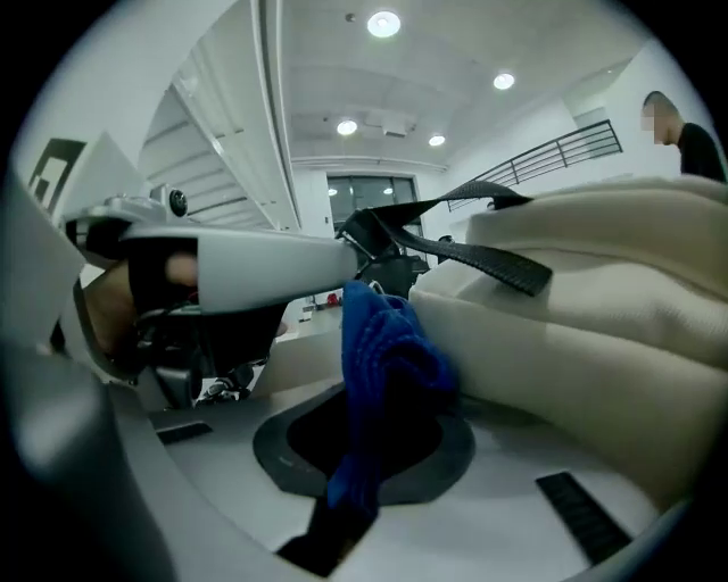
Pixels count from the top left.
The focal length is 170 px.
Q: What distance is there between pixel (319, 227) and pixel (444, 164) in m?
A: Roughly 5.70 meters.
Q: For pixel (315, 146) and pixel (444, 164), which is farther from the camera?
A: Pixel (444, 164).
Q: How far into the scene is pixel (480, 155), counting from the camera in m?
A: Roughly 4.18 meters.
